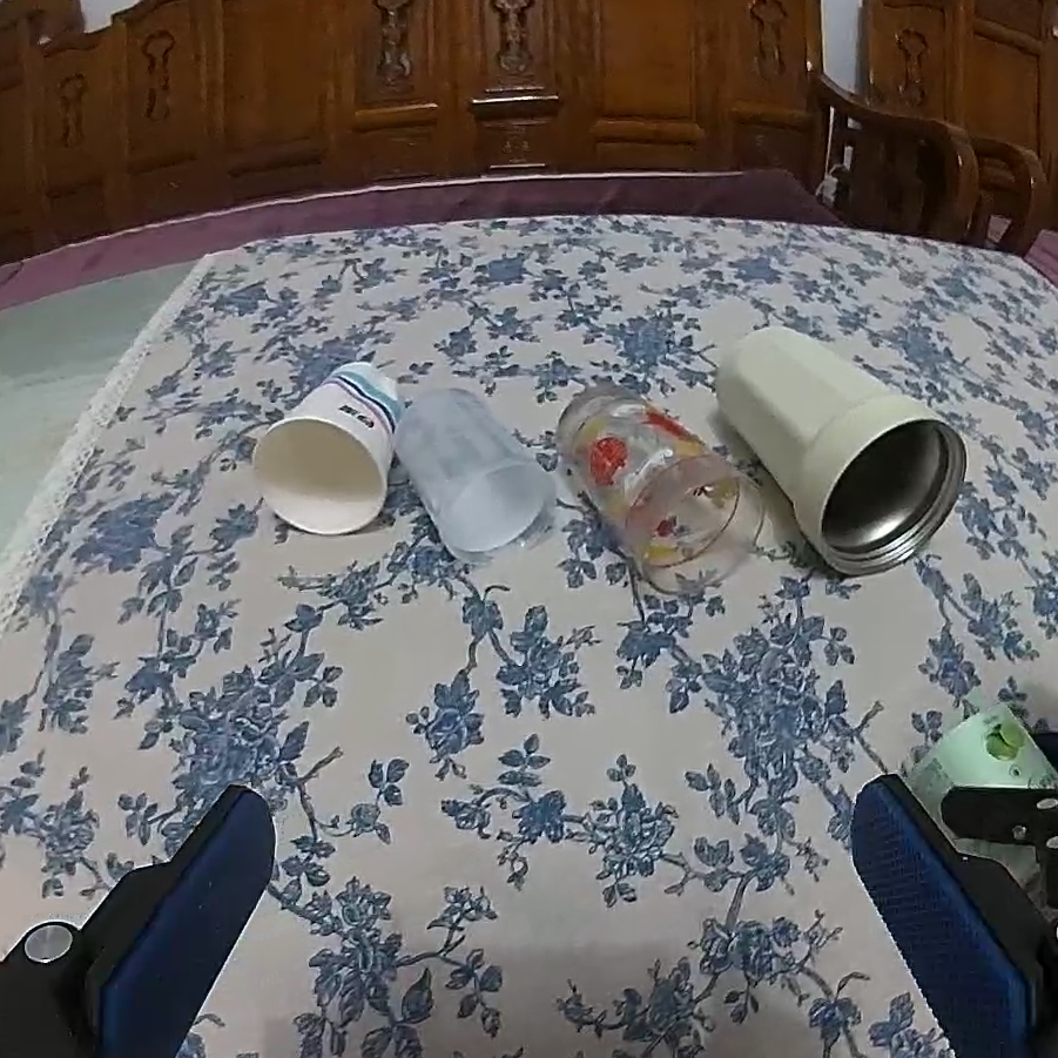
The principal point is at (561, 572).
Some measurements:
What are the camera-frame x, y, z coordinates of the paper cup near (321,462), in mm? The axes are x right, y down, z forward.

(-120, -61, 339)

